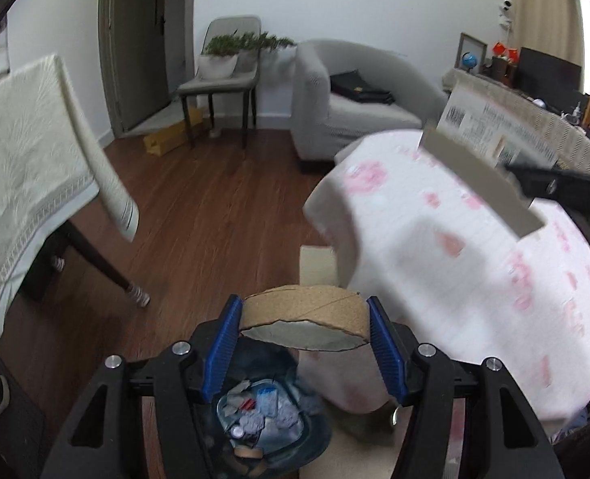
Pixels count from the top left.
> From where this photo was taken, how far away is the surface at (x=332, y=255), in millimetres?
Somewhere near 850 millimetres.
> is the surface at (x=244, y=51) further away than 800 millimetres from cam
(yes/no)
yes
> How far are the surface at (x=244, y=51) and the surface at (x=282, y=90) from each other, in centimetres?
Somewhere around 38.7 centimetres.
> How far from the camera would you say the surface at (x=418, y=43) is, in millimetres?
Its depth is about 1084 millimetres.
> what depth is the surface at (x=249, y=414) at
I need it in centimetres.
The camera is 45.5 centimetres from the surface at (x=249, y=414).
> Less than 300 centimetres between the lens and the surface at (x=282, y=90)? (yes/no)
yes
